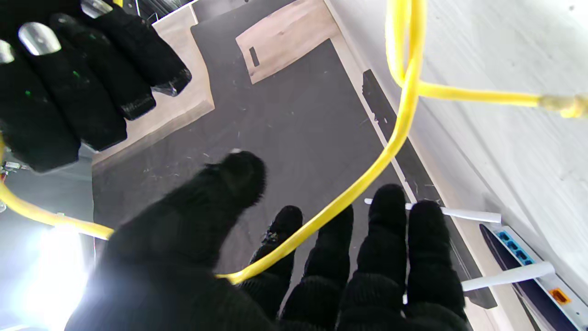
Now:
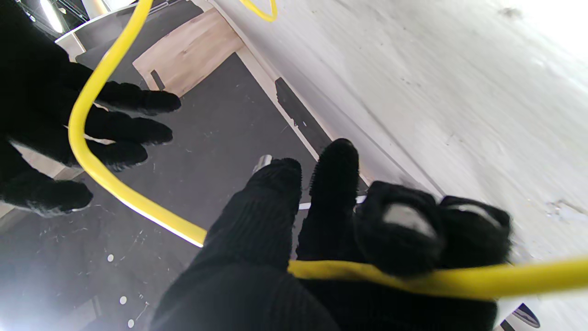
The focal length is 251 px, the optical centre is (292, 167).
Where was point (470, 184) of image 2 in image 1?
[575, 225]
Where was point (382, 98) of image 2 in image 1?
[493, 115]
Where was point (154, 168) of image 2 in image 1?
[236, 136]
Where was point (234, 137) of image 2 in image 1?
[312, 122]
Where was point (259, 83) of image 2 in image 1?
[347, 73]
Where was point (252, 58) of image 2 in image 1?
[345, 46]
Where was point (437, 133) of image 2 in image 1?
[550, 163]
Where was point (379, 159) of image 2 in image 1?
[465, 175]
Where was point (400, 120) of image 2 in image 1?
[508, 141]
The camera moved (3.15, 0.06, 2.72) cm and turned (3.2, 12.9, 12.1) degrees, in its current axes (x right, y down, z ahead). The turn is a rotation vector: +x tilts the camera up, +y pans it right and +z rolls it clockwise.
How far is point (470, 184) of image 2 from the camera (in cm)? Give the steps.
In image 1: (575, 225)
Lens distortion: too large to triangulate
Depth by eye ~ 22.7 cm
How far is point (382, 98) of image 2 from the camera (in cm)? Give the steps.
In image 1: (493, 115)
Lens distortion: small
With the camera's turn undone = (493, 115) rotated by (-3.2, -12.9, -12.1) degrees = (401, 105)
Shift in x = 401 - 382 = 19 px
Pixels from centre = 401 - 292 = 109 px
Depth = (focal length * move right - pixels from centre * move ahead) / shift = (251 * 3.15 - 109 * 2.72) / 19 = (790.65 - 296.48) / 19 = 494.17 / 19 = 26.0 cm
